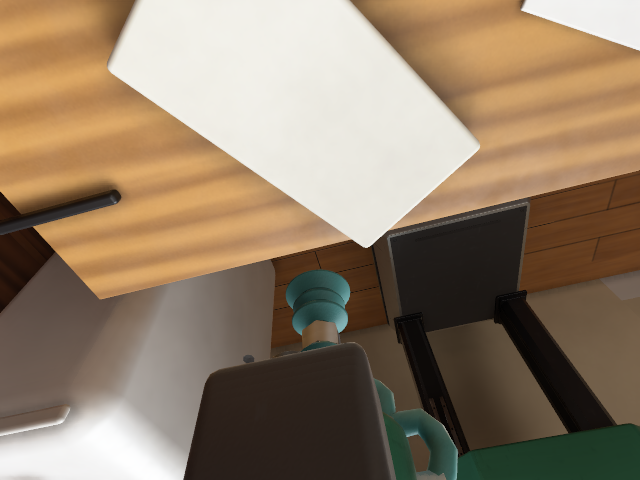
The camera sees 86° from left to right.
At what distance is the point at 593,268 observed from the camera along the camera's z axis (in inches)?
58.00

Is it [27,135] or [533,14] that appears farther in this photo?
[27,135]

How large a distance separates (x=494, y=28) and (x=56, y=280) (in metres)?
0.714

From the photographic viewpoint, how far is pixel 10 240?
68.5 cm

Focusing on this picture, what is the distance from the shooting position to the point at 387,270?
1100 millimetres

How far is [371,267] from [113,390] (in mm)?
1080

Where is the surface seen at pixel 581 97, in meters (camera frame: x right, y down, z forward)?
(0.229, -0.125, 0.303)

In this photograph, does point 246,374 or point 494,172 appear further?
point 494,172

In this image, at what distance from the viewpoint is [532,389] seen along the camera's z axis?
1.230 metres

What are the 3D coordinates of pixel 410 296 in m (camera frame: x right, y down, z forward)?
(0.299, 0.187, 1.145)

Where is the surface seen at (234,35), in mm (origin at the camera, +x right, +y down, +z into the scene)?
(-57, -136, 230)

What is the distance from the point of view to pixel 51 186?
0.322 m

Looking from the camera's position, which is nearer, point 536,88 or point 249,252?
point 536,88

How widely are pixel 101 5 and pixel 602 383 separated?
1610 mm

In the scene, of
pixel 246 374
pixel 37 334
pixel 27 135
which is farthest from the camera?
pixel 37 334

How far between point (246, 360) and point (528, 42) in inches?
12.91

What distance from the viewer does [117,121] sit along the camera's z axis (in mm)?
292

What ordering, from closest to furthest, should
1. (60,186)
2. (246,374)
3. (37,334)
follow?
(246,374) < (60,186) < (37,334)

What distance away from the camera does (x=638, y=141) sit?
331mm

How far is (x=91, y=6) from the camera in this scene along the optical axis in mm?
245

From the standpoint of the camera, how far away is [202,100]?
9.96 inches

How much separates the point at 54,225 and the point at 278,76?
276 millimetres

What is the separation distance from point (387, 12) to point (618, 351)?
154.9cm
